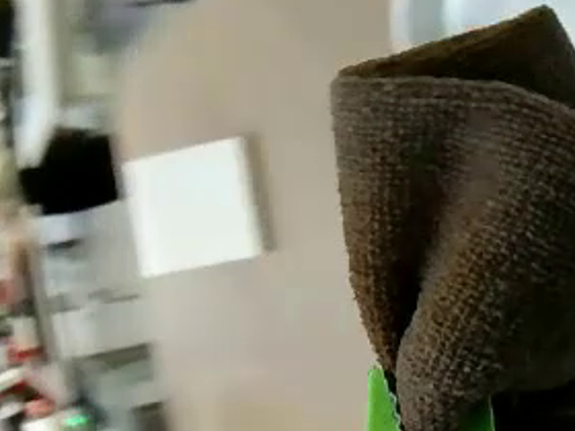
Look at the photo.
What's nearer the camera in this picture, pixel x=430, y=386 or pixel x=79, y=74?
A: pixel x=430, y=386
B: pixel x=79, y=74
A
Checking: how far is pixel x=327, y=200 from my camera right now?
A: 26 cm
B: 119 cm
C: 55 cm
C
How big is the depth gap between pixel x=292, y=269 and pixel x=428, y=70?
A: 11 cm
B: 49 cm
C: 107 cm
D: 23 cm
B
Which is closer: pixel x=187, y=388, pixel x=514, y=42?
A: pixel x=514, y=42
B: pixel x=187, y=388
A
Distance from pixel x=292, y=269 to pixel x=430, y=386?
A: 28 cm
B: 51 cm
B
